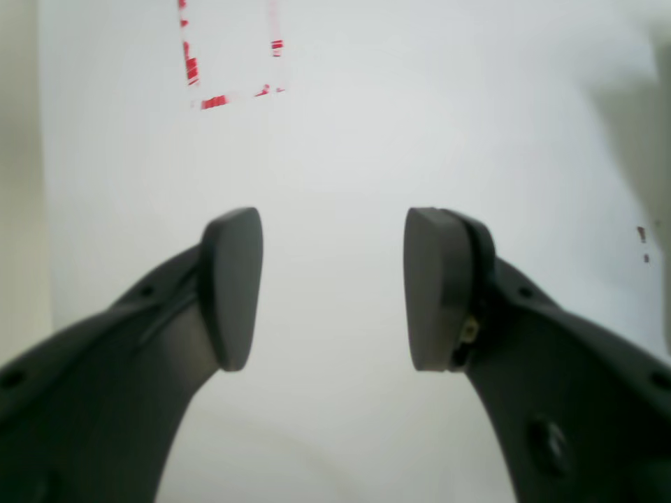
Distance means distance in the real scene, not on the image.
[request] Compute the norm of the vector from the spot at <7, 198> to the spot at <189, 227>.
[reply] Looks like 22 centimetres.
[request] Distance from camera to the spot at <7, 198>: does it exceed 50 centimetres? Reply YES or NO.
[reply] NO
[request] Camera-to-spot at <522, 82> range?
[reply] Roughly 26 centimetres.
